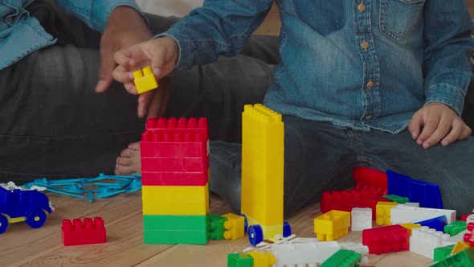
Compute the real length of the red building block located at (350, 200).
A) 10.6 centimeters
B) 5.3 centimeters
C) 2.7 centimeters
A)
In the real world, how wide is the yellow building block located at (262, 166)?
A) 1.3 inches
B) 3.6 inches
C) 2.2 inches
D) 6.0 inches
C)
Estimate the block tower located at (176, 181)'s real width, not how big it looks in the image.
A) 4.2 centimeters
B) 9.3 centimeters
B)
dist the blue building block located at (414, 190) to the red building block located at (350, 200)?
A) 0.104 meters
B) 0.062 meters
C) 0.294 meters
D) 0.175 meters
A)
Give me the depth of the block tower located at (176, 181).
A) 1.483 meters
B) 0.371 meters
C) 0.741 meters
A)
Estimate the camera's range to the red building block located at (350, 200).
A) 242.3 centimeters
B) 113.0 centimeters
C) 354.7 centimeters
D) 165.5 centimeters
D)
